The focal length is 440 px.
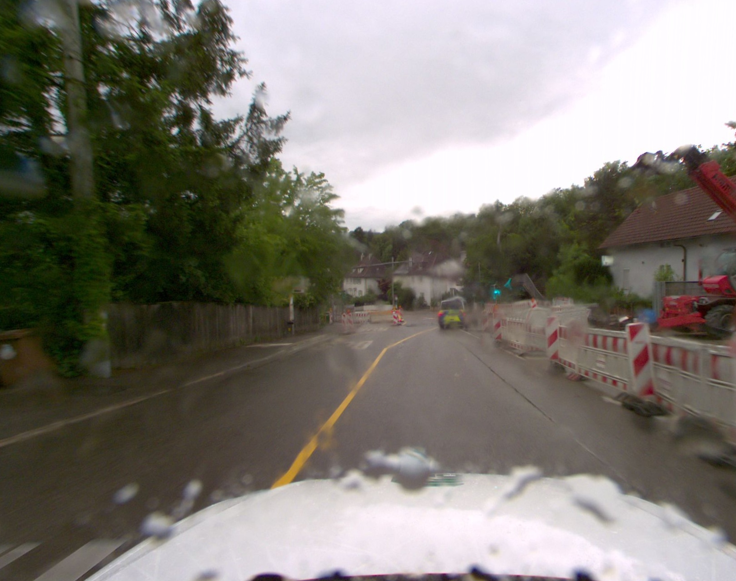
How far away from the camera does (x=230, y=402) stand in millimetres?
7742

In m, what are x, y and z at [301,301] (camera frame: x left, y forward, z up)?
(3.78, 27.01, -0.67)

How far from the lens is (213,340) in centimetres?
1618

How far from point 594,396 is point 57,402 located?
28.9ft

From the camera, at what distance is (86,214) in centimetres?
905

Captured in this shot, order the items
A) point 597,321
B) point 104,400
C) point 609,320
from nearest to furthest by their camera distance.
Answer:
1. point 104,400
2. point 609,320
3. point 597,321

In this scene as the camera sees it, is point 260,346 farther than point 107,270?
Yes

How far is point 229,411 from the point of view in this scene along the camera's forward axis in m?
6.99

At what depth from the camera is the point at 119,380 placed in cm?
984

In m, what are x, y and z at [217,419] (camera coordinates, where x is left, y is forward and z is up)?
(2.11, 6.55, -1.85)

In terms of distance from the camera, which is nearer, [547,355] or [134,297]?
[547,355]

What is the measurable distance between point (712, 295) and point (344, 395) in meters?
14.6

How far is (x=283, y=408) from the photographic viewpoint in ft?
23.3

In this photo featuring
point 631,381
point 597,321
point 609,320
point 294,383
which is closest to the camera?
point 631,381

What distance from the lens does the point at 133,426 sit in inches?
258

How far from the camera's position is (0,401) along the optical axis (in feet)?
26.3

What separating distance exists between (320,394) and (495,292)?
42.0m

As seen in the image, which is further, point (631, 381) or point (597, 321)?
point (597, 321)

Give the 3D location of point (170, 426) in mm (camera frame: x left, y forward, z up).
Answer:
(2728, 6513, -1902)

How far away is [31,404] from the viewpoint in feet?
25.0

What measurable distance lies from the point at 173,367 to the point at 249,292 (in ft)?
26.7

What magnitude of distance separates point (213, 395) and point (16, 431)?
3010mm

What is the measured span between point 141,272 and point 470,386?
31.5ft
